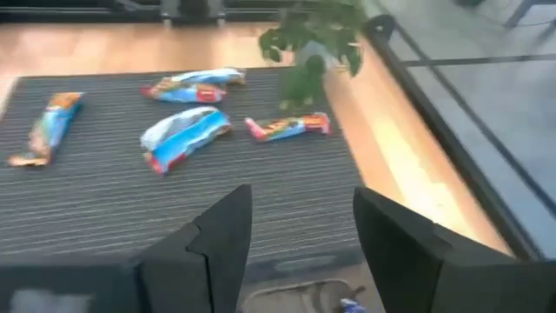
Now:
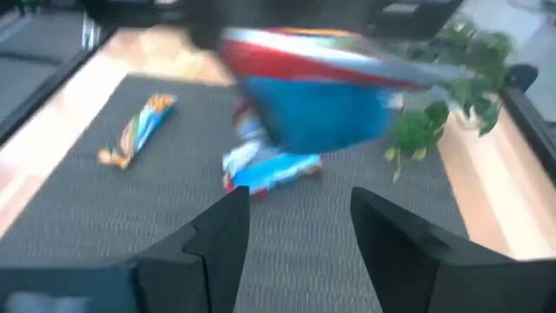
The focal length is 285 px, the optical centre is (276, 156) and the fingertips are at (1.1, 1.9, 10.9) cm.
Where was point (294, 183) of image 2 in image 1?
[209, 144]
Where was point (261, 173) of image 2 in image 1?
[180, 143]
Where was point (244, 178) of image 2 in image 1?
[165, 150]
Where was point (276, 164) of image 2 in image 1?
[191, 133]
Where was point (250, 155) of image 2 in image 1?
[166, 130]
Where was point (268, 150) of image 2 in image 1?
[180, 122]
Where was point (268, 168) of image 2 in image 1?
[185, 137]
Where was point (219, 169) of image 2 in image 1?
[138, 148]
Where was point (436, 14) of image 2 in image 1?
out of view
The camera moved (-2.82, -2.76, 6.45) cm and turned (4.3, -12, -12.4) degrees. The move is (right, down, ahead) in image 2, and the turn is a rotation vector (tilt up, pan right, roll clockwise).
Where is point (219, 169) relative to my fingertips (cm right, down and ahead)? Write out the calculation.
Match in image 1: (138, 148)
Lens distortion: small
Corrected for the turn = (138, 148) rotated by (-4.3, 12, 12.4) degrees = (208, 148)
Disparity in y = 148 - 169 = -21 px
Pixels from centre = 148 - 156 = -8 px
Depth = (focal length × move down - pixels from centre × move ahead) / disparity = (285 × (-2.76) - (-8) × 6.45) / (-21) = (-786.6 - (-51.6)) / (-21) = -735 / (-21) = 35.0 cm
Right of the camera = (x - centre x) × depth / focal length = (219 - 276) × 35.0 / 285 = -7.0 cm
Down from the camera = (y - centre y) × depth / focal length = (169 - 156) × 35.0 / 285 = 1.6 cm
From the fingertips = (right, down, depth) - fingertips = (-7.0, 1.6, 35.0) - (1.1, 1.9, 10.9) = (-8.1, -0.3, 24.1) cm
Between the fingers? no
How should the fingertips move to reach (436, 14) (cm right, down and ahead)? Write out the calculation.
Match in image 1: out of view, so can't triangulate
Depth ≈ 15.3 cm
Right of the camera ≈ 8.7 cm
Down from the camera ≈ -7.8 cm
From the fingertips = (right, down, depth) - fingertips = (8.7, -7.8, 15.3) - (1.1, 1.9, 10.9) = (7.6, -9.7, 4.4) cm
Between the fingers? no
